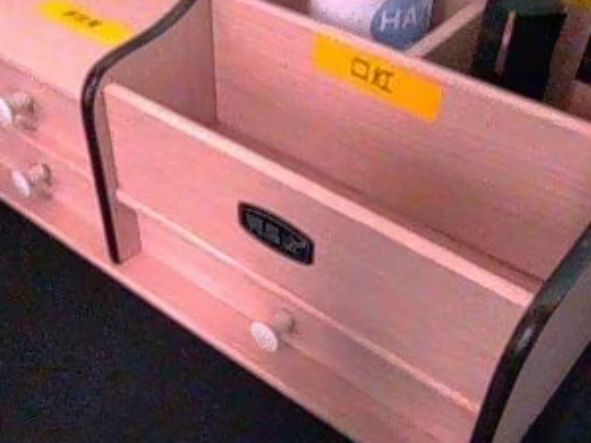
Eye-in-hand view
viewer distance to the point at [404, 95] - 10.1 in
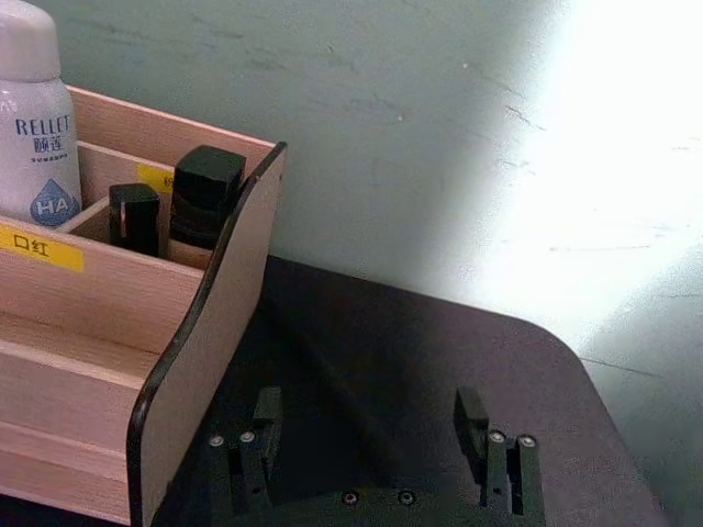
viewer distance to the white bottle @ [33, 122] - 7.7 in
